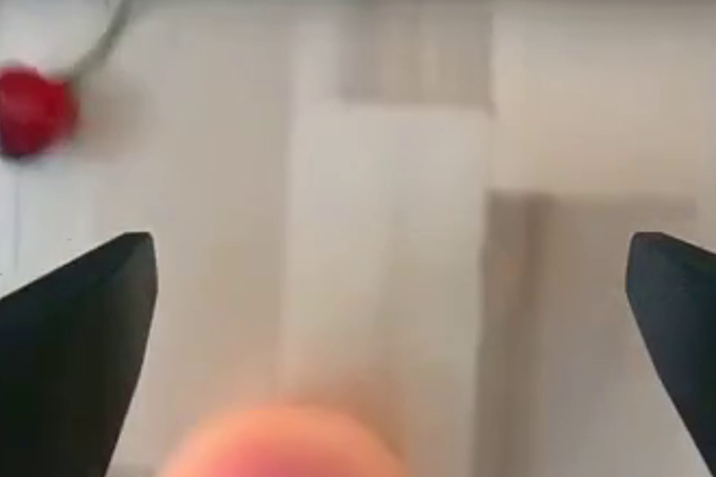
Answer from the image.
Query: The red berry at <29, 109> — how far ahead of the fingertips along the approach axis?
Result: 49 millimeters
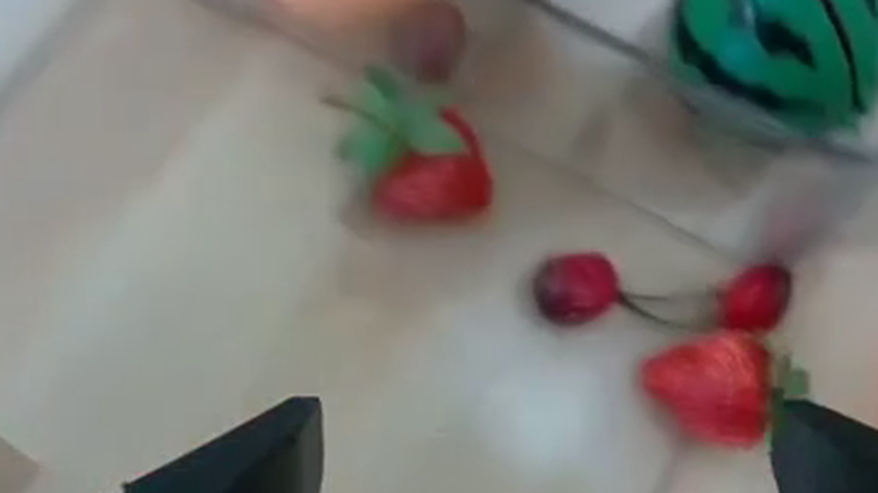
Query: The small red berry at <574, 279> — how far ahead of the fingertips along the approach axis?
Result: 109 millimeters
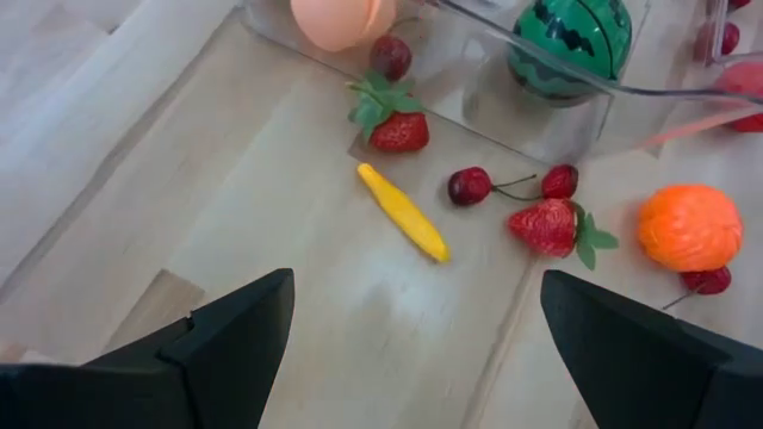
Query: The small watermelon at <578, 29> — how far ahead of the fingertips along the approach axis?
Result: 109 millimeters
